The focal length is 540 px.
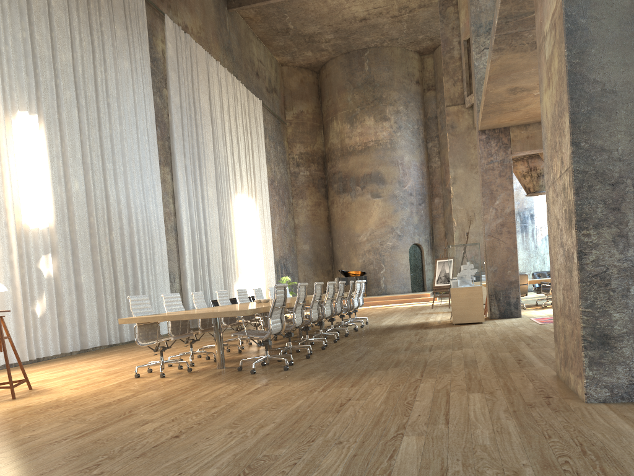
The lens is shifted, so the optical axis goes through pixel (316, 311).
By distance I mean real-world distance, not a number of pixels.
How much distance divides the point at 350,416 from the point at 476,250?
152ft

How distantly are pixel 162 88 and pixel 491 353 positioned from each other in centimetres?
1227

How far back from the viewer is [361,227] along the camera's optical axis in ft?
83.1

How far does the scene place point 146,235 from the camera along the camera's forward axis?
13109 mm

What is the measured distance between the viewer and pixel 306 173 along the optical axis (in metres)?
26.4

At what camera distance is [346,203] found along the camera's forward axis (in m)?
25.7

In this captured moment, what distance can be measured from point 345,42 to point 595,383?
23.7 metres

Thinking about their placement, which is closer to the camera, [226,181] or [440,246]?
[226,181]

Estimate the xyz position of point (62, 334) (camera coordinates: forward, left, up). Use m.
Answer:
(10.20, 4.77, -0.43)

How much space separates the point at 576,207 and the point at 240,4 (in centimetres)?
1945

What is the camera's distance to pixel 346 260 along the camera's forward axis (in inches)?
1025

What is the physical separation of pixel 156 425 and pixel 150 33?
13.5 metres

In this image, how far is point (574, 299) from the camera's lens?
12.7 feet

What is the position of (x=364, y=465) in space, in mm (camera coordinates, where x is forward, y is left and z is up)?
(2844, -251, -801)

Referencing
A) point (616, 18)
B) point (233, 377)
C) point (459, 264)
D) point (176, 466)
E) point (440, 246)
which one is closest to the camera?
point (176, 466)

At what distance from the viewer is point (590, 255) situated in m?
3.70

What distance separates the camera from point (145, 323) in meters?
6.63

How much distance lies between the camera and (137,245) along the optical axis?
42.0 ft

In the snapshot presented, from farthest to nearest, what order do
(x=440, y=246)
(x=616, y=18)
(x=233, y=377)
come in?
(x=440, y=246) → (x=233, y=377) → (x=616, y=18)

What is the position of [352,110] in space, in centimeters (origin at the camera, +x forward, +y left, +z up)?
(2508, -164, 929)

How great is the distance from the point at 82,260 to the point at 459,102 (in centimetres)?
1304

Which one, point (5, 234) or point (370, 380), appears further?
point (5, 234)

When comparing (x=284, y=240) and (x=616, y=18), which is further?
(x=284, y=240)
